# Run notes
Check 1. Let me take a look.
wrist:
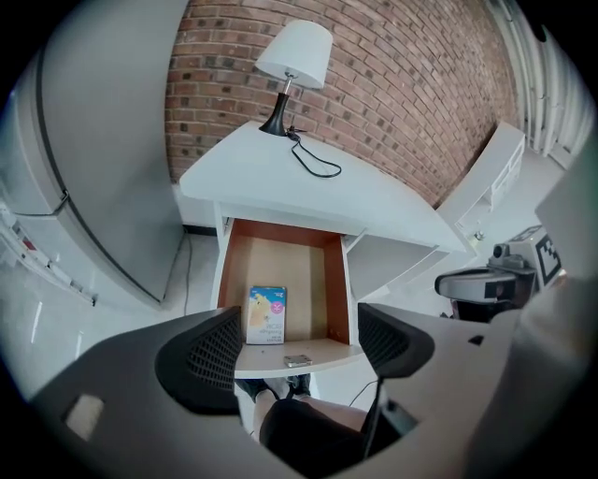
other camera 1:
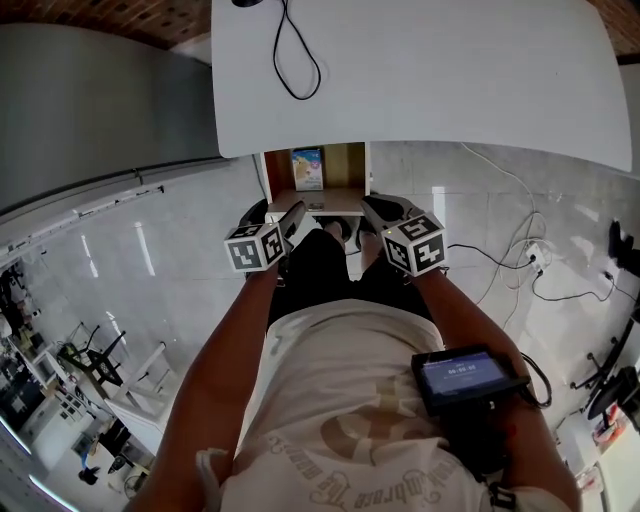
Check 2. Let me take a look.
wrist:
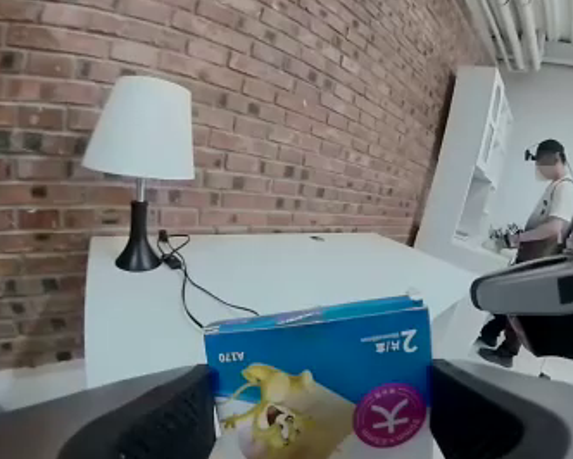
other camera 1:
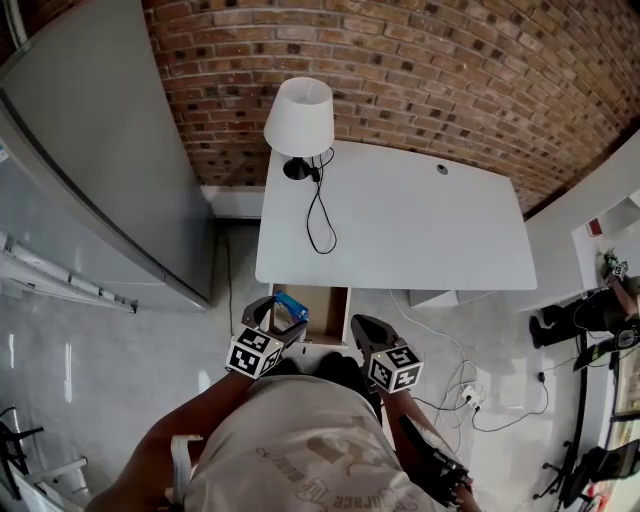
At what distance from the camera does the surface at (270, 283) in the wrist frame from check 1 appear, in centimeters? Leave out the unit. 36.0
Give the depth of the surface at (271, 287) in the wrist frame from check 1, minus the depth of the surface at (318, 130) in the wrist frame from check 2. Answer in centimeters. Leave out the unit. -62.2
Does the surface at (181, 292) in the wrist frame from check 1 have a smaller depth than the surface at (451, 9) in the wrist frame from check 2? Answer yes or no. yes
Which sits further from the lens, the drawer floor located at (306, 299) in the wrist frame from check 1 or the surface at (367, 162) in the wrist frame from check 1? surface at (367, 162) in the wrist frame from check 1
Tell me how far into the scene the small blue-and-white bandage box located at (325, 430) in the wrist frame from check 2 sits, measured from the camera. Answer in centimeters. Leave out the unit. 7.6
